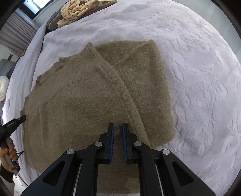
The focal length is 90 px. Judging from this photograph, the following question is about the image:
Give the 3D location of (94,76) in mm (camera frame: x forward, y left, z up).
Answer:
(149, 40, 44)

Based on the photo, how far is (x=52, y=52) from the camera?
23.1 centimetres

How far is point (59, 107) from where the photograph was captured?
0.516 feet

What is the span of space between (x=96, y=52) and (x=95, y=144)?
162mm

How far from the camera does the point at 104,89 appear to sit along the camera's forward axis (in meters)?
0.139

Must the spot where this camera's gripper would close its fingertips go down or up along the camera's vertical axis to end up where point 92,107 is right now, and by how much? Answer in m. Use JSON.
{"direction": "up", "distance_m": 0.028}

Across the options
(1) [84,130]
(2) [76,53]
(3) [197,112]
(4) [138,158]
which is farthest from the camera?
(2) [76,53]

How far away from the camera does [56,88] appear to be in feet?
0.562

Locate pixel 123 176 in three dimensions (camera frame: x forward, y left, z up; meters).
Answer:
(0.104, -0.008, -0.109)

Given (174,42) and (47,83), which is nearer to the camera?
(174,42)

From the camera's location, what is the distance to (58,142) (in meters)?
0.142

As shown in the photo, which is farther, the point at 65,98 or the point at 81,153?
the point at 65,98

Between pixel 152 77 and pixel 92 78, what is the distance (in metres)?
0.097

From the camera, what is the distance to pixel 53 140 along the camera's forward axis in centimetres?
14.6

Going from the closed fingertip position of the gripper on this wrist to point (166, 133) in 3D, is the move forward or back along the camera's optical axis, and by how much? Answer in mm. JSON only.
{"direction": "back", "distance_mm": 27}

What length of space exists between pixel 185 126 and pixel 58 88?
0.789 ft

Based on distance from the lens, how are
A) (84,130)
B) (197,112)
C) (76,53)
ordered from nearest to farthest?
(197,112) → (84,130) → (76,53)

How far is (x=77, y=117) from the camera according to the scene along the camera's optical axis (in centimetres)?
14.2

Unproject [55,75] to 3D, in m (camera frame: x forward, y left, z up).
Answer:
(0.188, 0.159, 0.067)

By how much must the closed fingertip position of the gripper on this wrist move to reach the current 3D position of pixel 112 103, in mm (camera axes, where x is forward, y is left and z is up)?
(2, 9, 35)

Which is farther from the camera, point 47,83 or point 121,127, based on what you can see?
point 47,83

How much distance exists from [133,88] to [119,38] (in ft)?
0.369

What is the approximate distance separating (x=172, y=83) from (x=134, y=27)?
15.0cm

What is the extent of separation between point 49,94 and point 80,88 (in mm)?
103

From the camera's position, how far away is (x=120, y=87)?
13.3 centimetres

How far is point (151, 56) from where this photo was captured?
0.128 m

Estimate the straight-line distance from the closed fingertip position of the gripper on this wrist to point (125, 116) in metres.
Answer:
0.021
